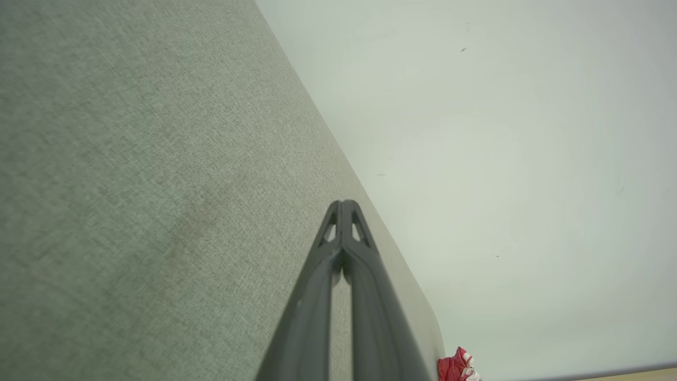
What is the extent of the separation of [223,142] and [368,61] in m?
0.355

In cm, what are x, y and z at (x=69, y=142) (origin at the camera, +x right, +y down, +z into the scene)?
(-11.2, -1.8, 10.4)

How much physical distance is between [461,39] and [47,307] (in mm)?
537

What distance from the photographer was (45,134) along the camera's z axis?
0.097 meters

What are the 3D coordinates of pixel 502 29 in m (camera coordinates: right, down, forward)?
(0.271, -0.252, 0.404)

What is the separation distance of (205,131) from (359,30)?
364 mm

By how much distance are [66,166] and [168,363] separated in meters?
0.095

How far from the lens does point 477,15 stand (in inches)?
15.74

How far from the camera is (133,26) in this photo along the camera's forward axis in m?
0.145

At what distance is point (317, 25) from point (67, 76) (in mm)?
399

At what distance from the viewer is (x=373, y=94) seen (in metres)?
0.480

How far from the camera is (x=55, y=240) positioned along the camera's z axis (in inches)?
3.63

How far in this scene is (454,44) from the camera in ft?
1.386

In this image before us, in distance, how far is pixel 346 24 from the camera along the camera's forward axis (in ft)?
1.398

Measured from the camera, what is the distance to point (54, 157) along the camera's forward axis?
3.88 inches

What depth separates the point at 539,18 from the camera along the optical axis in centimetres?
39.0

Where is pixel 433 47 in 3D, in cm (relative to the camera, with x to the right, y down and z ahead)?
(16.6, -23.0, 42.8)

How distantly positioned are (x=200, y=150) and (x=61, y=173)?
7.0cm
